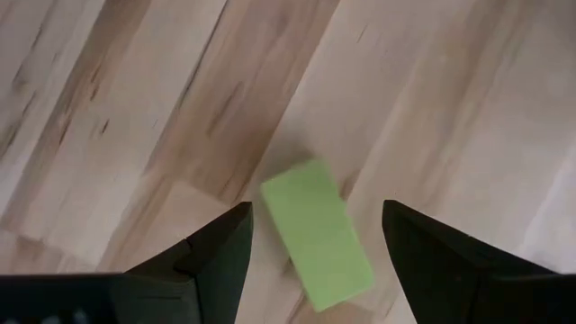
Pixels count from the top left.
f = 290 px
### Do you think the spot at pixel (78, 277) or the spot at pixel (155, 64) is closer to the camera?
the spot at pixel (78, 277)

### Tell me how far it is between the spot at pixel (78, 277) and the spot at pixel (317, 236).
96 mm

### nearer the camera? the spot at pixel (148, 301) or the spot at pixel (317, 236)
the spot at pixel (148, 301)

